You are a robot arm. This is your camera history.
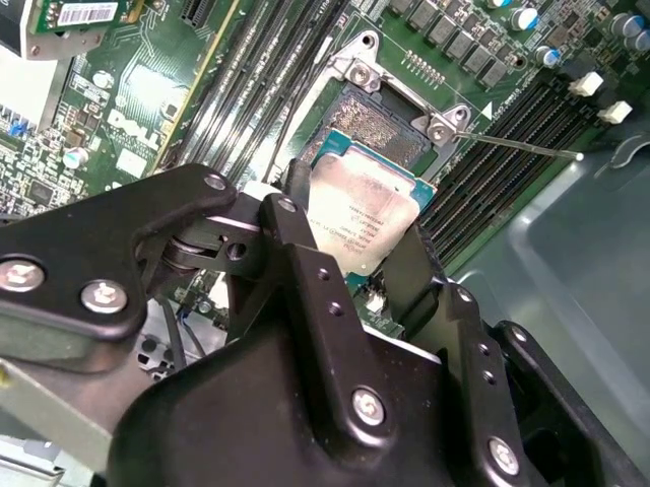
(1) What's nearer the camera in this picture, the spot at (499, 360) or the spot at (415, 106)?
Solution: I'd say the spot at (499, 360).
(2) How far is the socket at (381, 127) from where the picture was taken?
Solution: Close to 19.5 centimeters.
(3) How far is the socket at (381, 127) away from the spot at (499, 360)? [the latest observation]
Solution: I'd say 13.0 centimeters.
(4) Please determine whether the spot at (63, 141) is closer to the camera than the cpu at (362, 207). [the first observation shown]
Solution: No
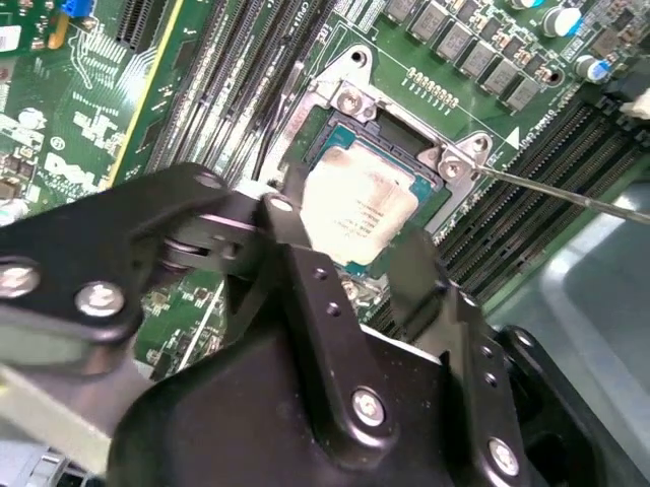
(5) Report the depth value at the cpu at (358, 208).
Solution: Roughly 15.9 centimeters.
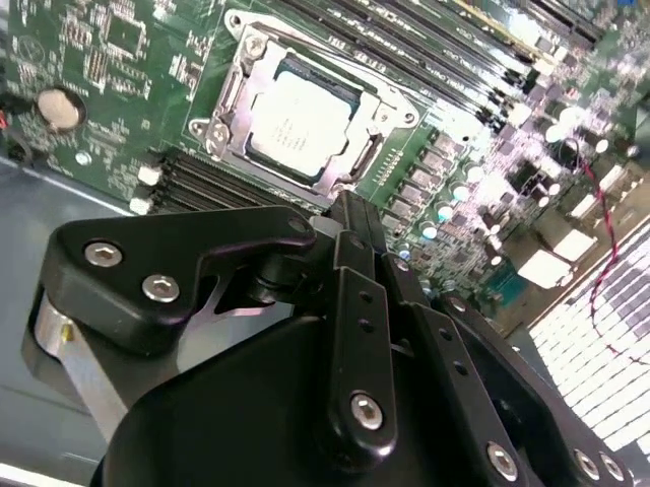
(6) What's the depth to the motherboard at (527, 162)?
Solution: It's 21.4 centimeters away.
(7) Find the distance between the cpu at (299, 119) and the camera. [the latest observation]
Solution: Depth: 19.9 centimeters.
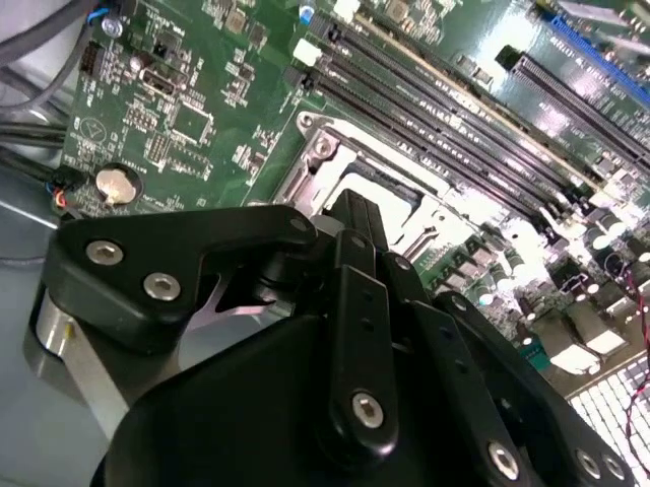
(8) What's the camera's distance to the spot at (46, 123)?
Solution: Estimated at 20.7 centimeters.
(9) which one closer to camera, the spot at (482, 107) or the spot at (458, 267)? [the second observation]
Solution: Should be the spot at (482, 107).
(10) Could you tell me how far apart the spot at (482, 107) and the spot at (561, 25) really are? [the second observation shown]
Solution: Around 3.3 centimeters, point to point.
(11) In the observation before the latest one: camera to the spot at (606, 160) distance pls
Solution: Depth: 20.3 centimeters.
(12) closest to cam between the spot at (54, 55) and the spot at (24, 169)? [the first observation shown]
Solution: It looks like the spot at (54, 55) is nearer.
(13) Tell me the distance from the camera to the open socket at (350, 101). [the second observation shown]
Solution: Roughly 14.3 centimeters.
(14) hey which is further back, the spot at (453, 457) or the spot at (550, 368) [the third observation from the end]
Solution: The spot at (550, 368) is further.
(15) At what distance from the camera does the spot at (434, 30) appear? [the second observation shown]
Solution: That's 12.7 centimeters.
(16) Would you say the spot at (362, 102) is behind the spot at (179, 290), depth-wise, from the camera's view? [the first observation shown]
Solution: No
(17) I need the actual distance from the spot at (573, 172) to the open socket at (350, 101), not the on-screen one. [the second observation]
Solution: The distance is about 9.3 centimeters.
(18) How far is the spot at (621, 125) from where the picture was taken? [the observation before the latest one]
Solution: That's 20.2 centimeters.
